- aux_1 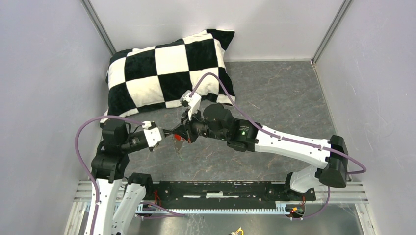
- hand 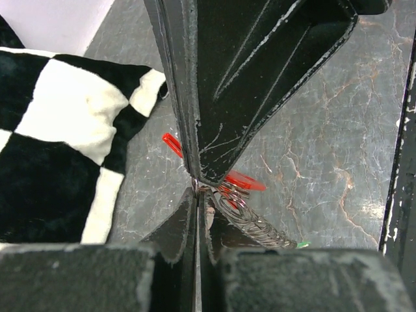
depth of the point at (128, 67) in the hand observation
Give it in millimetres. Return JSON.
{"value_mm": 523}
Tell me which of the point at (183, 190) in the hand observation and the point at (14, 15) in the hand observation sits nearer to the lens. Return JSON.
{"value": "point at (183, 190) in the hand observation"}
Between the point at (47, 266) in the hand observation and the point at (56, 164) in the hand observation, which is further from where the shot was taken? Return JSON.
{"value": "point at (56, 164) in the hand observation"}
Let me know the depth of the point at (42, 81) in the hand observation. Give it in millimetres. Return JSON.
{"value_mm": 431}
